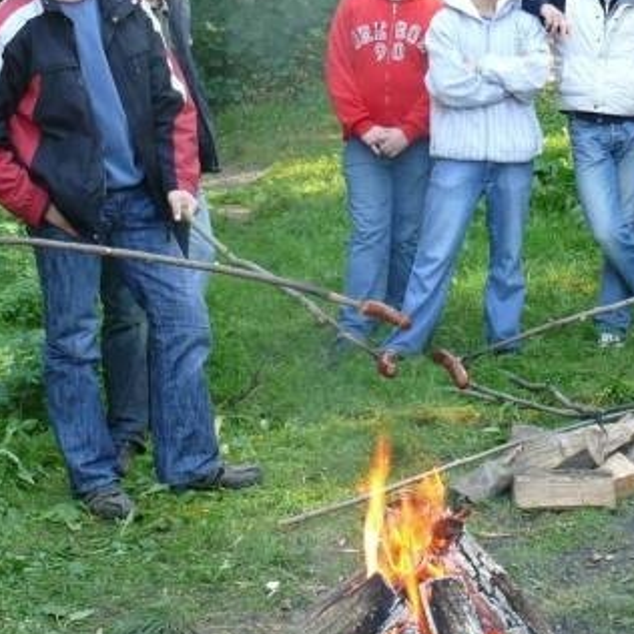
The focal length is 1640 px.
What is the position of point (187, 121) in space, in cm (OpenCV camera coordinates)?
(-49, -75, 631)

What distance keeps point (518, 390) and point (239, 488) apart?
5.83ft

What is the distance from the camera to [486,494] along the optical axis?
624cm

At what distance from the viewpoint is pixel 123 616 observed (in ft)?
17.4

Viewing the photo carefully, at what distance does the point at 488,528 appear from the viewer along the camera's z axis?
598 centimetres

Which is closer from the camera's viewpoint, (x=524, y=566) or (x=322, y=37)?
(x=524, y=566)

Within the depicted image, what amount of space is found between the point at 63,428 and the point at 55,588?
883mm

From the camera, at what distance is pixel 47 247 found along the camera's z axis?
19.5ft

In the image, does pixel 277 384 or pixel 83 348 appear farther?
pixel 277 384

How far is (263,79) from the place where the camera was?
1697cm

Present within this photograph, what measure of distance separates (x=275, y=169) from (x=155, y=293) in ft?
24.4

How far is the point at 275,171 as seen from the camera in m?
13.5

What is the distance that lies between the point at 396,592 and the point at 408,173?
13.1 feet

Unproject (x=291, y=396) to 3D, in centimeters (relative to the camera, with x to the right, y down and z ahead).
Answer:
(-12, 37, 773)

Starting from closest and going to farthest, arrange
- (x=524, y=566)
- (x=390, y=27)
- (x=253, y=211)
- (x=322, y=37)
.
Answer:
(x=524, y=566), (x=390, y=27), (x=253, y=211), (x=322, y=37)

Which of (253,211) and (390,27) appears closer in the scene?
(390,27)

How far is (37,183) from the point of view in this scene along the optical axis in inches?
236

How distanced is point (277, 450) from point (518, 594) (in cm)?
233

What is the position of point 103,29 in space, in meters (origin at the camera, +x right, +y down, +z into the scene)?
(-0.79, -1.06, 6.10)

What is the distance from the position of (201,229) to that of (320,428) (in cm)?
102

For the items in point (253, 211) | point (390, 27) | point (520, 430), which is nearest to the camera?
point (520, 430)

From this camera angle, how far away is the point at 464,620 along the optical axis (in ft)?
14.9

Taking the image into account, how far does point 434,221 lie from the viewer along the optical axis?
814 cm
